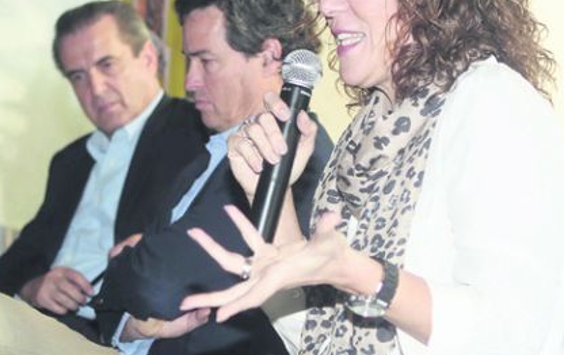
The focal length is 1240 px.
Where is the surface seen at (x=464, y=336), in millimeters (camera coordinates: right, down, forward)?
(200, 175, 1375)

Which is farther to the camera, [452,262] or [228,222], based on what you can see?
[228,222]

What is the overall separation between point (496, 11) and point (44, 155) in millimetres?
4573

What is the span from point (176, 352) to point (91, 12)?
1.56 meters

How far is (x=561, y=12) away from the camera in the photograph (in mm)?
2475

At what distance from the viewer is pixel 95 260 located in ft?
10.6

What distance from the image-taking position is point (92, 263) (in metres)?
3.22

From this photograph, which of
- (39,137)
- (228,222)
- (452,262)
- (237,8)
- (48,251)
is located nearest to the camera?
(452,262)

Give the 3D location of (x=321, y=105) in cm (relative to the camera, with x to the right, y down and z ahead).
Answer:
(11, -20, 335)

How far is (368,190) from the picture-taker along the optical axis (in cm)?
171

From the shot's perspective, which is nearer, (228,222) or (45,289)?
(228,222)

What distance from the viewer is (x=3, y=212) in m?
5.94

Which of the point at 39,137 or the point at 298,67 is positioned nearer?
the point at 298,67

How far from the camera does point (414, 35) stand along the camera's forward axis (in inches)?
65.5

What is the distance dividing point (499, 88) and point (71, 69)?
7.29ft

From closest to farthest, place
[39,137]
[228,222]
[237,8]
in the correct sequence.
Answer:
[228,222], [237,8], [39,137]

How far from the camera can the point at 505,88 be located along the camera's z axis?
1.52 meters

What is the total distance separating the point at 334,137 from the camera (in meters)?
3.34

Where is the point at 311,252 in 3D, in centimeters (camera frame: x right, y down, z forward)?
(3, 8, 131)

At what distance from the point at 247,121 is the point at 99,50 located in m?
1.92

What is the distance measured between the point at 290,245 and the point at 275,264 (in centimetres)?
3

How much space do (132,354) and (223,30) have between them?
72 cm

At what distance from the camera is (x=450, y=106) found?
156cm
